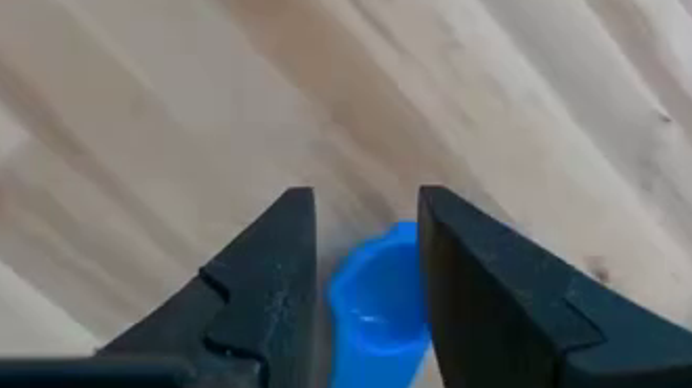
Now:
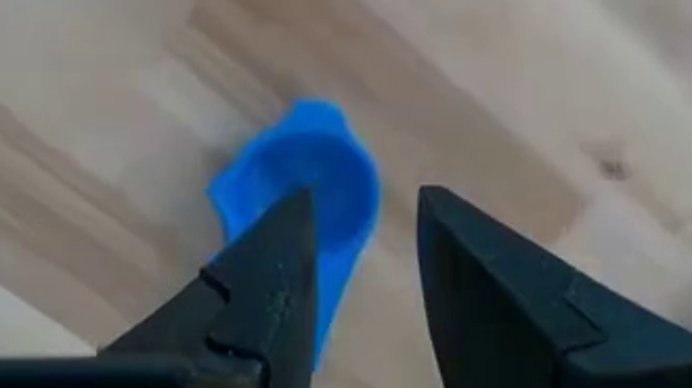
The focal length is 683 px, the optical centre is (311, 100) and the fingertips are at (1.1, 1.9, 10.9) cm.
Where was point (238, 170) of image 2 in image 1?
[343, 278]
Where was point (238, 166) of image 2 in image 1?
[343, 275]
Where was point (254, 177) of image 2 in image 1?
[356, 284]
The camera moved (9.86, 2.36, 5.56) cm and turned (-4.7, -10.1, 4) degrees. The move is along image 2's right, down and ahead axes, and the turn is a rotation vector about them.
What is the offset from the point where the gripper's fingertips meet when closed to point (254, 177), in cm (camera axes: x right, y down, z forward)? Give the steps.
Match in image 1: (356, 284)
Lens distortion: small
Without the rotation = (356, 284) rotated by (4.7, 10.1, -4) degrees = (489, 222)
Parallax in x = 489 - 254 = 235 px
Pixels from centre = 489 - 311 = 178 px
Depth = (focal length * move right - pixels from centre * move ahead) / parallax = (683 * 9.86 - 178 * 5.56) / 235 = (6734.38 - 989.68) / 235 = 5744.7 / 235 = 24.4 cm
Right of the camera = (x - centre x) * depth / focal length = (254 - 311) * 24.4 / 683 = -2.0 cm
Down from the camera = (y - centre y) * depth / focal length = (177 - 100) * 24.4 / 683 = 2.8 cm
Offset = (right, down, depth) - fingertips = (-2.0, 2.8, 24.4) - (1.1, 1.9, 10.9) = (-3.1, 0.9, 13.5) cm
Is that point where the fingertips would close? no
